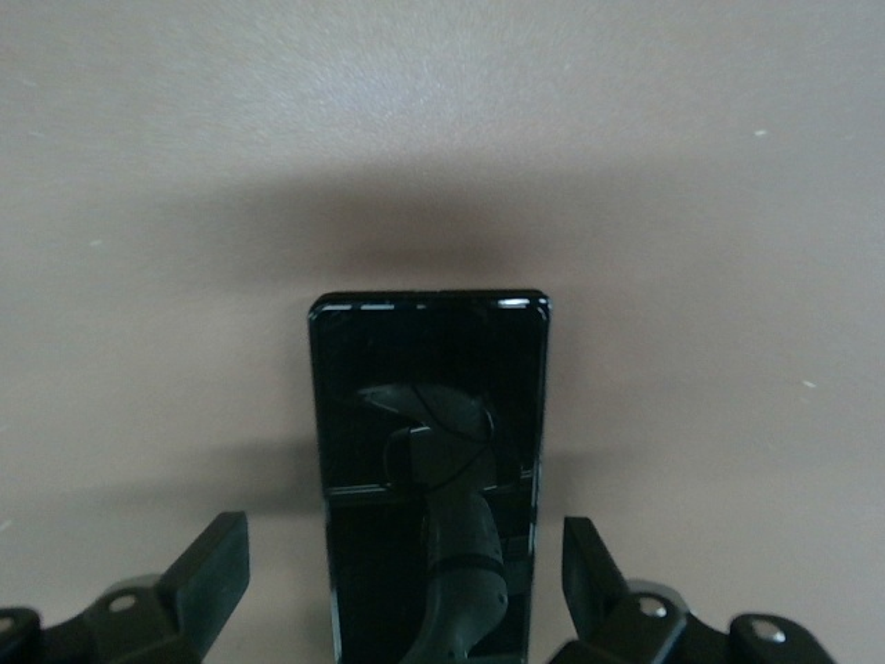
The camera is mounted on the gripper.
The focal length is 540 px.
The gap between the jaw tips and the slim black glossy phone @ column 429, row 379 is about 0.048 m.
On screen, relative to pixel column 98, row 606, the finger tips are higher.
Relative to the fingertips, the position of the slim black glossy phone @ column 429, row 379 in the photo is higher.
